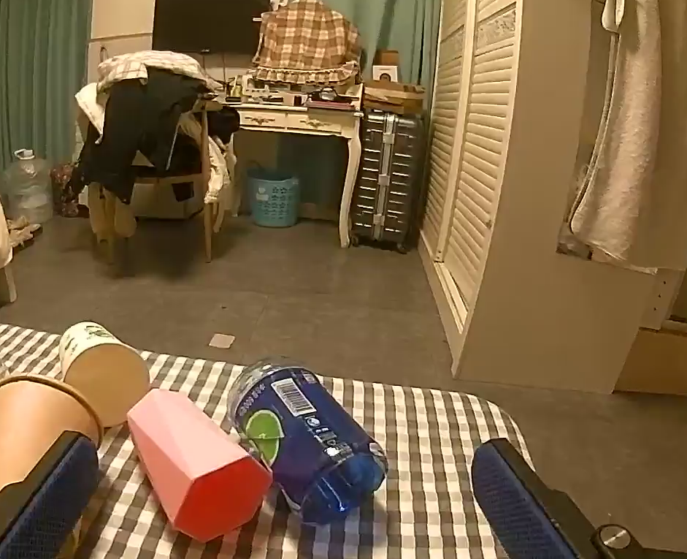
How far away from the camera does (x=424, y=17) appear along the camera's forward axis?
86.59 inches

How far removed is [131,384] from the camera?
0.303 metres

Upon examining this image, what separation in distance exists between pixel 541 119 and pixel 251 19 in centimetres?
191.3

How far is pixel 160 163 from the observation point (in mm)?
1432

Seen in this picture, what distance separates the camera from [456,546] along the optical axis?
24.7 cm

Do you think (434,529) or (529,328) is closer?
(434,529)

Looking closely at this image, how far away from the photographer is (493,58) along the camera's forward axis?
53.48 inches

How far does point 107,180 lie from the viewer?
1.538m

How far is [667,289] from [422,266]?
4.005ft

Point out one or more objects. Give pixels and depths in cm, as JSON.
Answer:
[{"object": "blue plastic bottle", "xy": [317, 446], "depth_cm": 24.0}, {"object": "pink faceted cup", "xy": [200, 464], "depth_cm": 21.6}]

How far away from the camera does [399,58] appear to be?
2.316 metres

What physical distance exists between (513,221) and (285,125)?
4.444ft

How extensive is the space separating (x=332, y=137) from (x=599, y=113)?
5.332 feet

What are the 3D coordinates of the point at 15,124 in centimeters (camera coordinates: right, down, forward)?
(-240.4, -122.6, 257.6)

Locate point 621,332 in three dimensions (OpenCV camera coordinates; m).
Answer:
(0.884, 0.150, 1.218)

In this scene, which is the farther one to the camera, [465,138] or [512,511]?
[465,138]

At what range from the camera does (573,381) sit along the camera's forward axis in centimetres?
129.2

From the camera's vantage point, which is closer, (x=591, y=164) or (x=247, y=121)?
(x=591, y=164)
